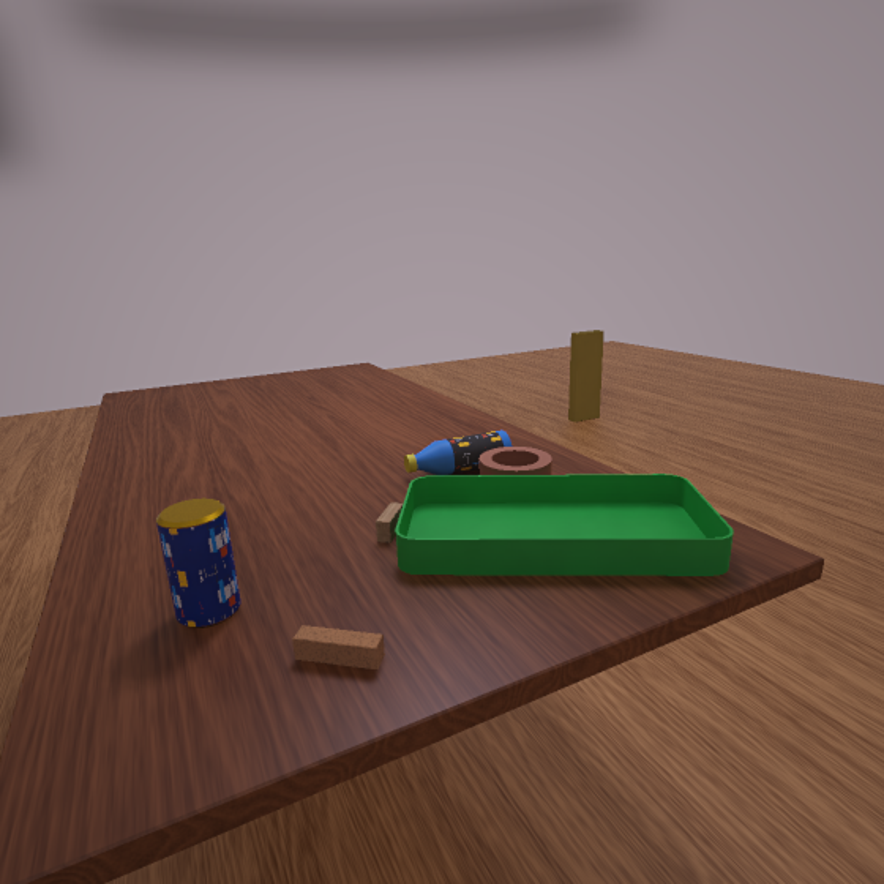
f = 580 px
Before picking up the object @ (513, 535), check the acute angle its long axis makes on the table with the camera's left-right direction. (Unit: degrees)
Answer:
about 4 deg
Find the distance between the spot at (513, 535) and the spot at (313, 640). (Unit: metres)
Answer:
about 0.319 metres
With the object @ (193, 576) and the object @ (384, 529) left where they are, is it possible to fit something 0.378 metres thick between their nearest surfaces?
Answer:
nope
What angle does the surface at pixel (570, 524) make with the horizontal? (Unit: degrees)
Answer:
about 0 deg
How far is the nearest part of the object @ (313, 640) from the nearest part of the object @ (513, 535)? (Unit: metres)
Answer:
about 0.147 metres
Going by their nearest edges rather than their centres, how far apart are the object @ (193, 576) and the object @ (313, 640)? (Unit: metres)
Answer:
about 0.101 metres
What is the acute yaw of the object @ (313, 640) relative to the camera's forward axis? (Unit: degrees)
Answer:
about 77 deg
